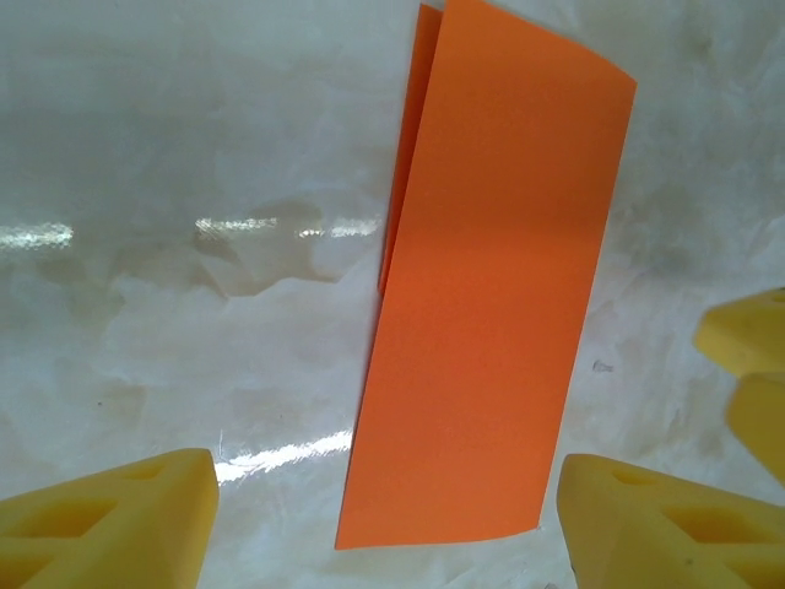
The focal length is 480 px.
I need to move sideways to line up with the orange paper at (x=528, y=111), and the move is 5.2 centimeters right.
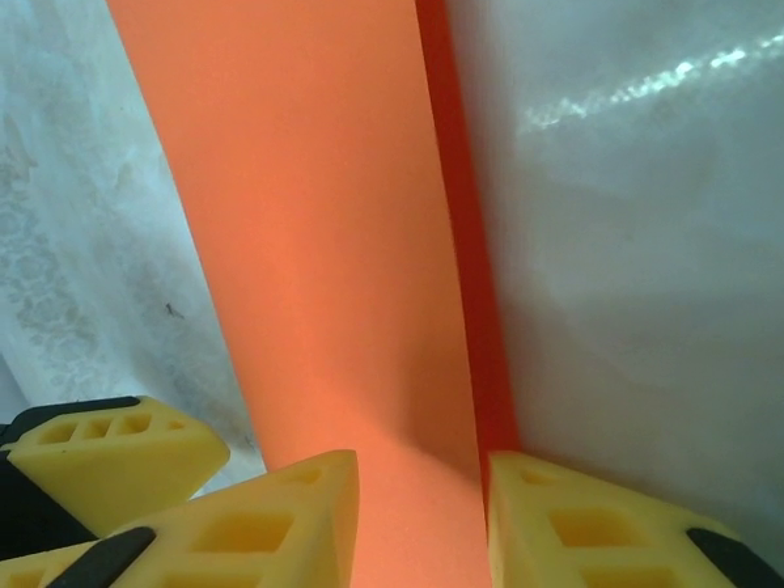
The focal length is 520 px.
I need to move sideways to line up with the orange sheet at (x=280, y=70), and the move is 2.5 centimeters left.
